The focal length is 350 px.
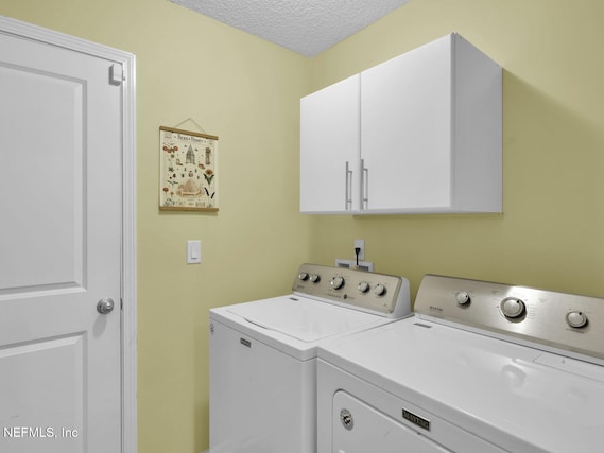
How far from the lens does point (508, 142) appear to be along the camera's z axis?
1476mm

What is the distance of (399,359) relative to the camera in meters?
1.09

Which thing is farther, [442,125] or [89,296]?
[89,296]

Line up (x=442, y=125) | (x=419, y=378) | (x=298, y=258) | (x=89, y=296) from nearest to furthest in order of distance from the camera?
(x=419, y=378) < (x=442, y=125) < (x=89, y=296) < (x=298, y=258)

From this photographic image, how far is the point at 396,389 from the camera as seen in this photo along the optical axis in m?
0.93

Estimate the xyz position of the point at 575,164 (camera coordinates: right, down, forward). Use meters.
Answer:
(1.01, -0.23, 1.30)

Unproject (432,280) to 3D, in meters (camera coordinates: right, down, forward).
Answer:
(0.56, 0.23, 1.52)

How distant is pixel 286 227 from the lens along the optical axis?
2293mm

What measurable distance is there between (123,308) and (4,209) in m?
0.62

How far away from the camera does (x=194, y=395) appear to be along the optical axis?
189 centimetres

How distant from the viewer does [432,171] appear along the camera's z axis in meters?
1.31

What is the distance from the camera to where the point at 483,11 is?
5.06 ft

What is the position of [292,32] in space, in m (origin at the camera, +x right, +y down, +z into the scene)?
(-0.06, -1.15, 2.08)

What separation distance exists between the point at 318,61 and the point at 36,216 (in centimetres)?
186

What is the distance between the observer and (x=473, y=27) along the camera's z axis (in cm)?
158

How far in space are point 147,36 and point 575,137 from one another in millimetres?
1923

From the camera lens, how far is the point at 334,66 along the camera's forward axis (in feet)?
7.36

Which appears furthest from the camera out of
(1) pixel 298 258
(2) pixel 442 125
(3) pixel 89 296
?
(1) pixel 298 258

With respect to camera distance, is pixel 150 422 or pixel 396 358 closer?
pixel 396 358

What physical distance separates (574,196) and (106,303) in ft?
6.49

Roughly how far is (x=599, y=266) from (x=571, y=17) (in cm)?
92

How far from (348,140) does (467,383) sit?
110 cm

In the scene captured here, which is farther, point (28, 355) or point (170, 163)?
point (170, 163)
